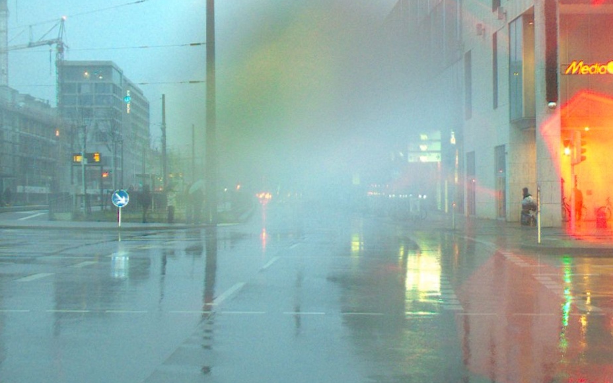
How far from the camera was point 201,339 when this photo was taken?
1052 cm

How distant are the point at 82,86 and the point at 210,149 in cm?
604

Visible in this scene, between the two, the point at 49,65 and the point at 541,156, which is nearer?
the point at 49,65

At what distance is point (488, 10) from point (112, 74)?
2351 centimetres

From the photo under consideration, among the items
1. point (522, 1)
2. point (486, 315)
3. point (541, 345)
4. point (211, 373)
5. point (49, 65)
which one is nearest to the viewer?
point (211, 373)

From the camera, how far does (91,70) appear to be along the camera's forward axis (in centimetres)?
3916

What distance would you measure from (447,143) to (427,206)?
3.38 m

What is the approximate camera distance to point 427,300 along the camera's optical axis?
5670 cm

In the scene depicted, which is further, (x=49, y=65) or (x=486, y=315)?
(x=486, y=315)

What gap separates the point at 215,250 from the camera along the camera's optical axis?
4569 cm

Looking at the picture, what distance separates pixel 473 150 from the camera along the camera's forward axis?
59.8m

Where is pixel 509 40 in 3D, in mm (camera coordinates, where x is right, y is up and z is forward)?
(9753, 6887, 50814)

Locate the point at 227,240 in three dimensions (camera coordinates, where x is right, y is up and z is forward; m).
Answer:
(-3.89, -2.31, 52.60)

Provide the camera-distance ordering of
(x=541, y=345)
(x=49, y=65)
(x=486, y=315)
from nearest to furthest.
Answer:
(x=49, y=65) → (x=541, y=345) → (x=486, y=315)

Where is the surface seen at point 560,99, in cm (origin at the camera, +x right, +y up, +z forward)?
(1076, 371, 4487)

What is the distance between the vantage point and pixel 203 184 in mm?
44338

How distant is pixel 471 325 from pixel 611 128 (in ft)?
41.3

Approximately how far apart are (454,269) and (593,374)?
4793 cm

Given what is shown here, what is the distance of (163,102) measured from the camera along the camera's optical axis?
39602 millimetres

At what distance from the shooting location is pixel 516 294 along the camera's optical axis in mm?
50804

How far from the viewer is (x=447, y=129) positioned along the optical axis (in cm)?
5656

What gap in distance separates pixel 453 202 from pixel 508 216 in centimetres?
571

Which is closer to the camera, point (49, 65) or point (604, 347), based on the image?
point (49, 65)
